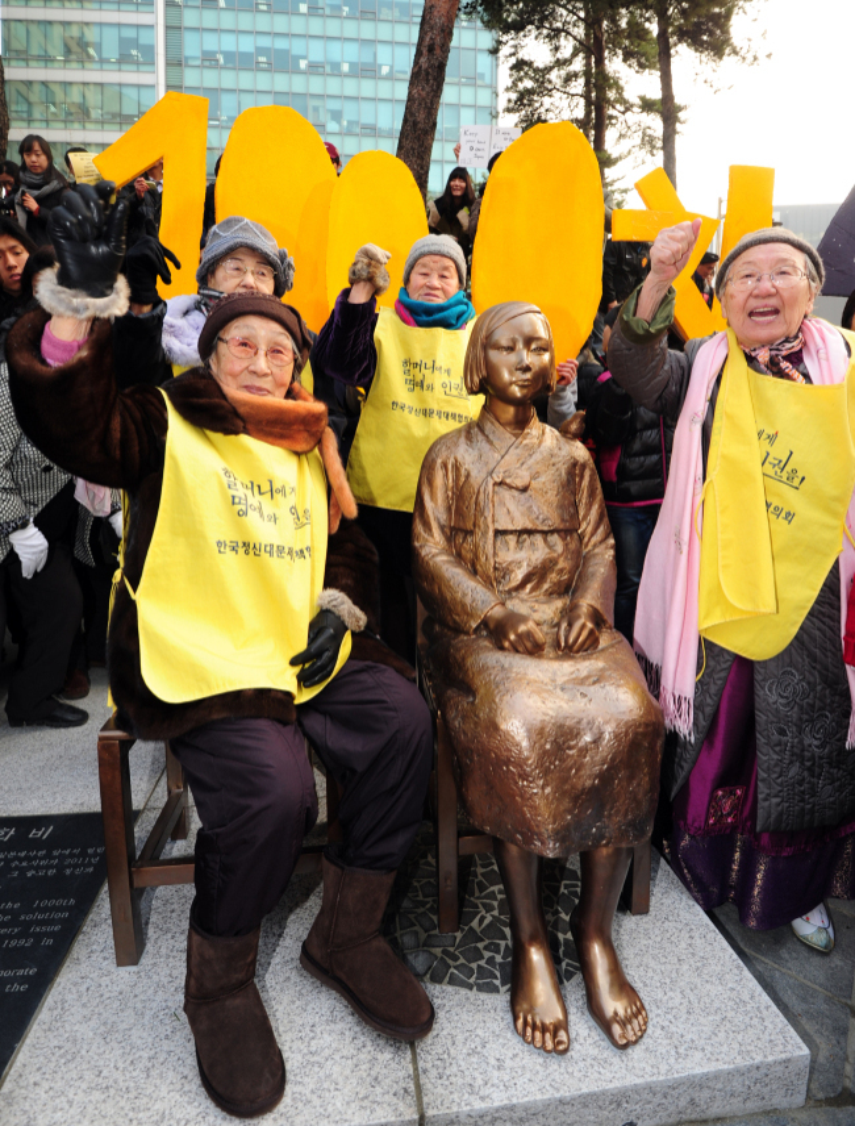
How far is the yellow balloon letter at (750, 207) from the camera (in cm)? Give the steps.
Edges: (733, 164), (723, 260)
Real span ≈ 34.6 cm
Apparent span = sqrt((733 - 723)^2 + (260 - 164)^2) = 97 px
Focal length ≈ 740 px
Depth = focal length * real span / apparent span = 740 * 34.6 / 97 = 264.0 cm
